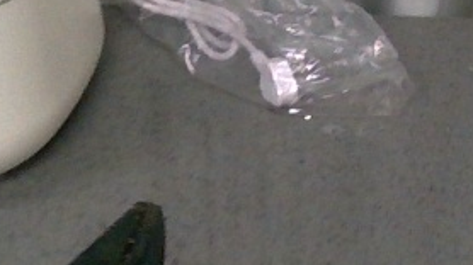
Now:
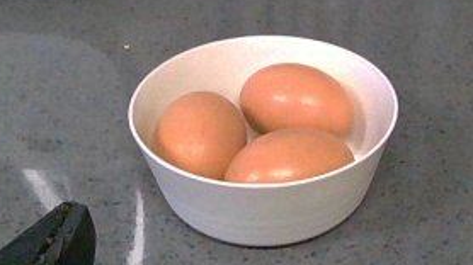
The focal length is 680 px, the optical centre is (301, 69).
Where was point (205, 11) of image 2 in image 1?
hidden
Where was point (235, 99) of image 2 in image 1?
out of view
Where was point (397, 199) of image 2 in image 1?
out of view
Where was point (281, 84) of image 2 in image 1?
out of view
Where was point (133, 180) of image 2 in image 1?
out of view
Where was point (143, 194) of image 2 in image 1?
out of view
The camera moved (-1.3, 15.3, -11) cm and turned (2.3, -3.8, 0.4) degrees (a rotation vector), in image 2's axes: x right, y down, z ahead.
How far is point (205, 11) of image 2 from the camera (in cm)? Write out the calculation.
In image 1: hidden, so can't triangulate
Depth by eye: about 48.9 cm
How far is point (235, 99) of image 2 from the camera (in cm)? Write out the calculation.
In image 1: out of view, so can't triangulate
Depth by eye: about 34.8 cm
